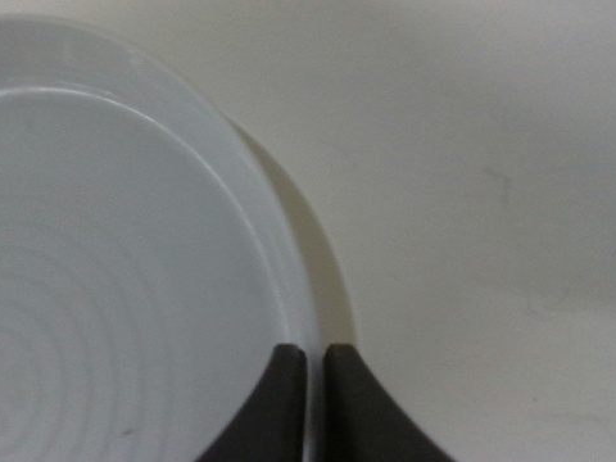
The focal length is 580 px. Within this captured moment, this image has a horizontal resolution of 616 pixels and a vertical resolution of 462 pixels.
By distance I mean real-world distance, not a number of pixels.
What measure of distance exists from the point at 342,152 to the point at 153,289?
0.221ft

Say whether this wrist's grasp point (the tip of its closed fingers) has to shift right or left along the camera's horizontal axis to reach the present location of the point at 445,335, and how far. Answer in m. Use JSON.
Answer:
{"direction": "right", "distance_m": 0.037}

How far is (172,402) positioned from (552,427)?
98 mm

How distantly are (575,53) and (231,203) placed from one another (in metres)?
0.11

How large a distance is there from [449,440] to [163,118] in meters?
0.12

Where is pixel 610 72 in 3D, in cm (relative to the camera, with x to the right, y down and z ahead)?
(8.6, -4.5, 17.2)

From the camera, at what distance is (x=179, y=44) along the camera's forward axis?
0.18 metres

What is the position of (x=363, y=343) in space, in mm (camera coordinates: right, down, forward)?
(15, 31, 161)

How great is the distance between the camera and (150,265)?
159mm

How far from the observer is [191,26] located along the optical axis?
7.29 inches

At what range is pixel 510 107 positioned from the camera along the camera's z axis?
172 mm

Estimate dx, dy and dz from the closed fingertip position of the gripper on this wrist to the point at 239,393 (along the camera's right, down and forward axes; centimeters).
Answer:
(-1.8, 1.0, 3.1)

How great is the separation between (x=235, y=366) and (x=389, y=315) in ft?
0.15

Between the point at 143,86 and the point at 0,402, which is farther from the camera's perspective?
the point at 143,86

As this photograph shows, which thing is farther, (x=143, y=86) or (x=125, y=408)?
(x=143, y=86)

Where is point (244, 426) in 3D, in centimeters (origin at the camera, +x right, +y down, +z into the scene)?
(-0.9, 2.8, 8.3)

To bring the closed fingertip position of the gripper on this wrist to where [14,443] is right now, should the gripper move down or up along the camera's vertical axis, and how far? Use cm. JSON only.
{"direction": "down", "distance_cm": 2.5}

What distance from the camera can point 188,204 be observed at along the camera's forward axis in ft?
0.53

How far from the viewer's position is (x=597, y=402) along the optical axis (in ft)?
0.51

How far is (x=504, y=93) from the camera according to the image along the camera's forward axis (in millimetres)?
173

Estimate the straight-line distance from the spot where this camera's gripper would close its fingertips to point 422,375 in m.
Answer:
0.05

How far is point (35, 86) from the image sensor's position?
0.18m

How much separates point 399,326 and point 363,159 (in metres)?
0.05

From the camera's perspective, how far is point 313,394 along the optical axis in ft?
0.49
